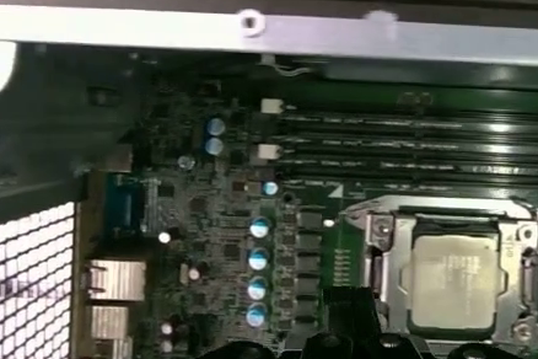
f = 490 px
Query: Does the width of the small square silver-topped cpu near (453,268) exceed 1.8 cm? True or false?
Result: True
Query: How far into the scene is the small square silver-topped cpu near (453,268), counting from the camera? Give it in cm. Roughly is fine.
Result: 23 cm
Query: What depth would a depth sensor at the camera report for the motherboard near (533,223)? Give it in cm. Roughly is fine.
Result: 23 cm
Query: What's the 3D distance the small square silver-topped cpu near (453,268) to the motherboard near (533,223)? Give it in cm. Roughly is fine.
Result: 4 cm
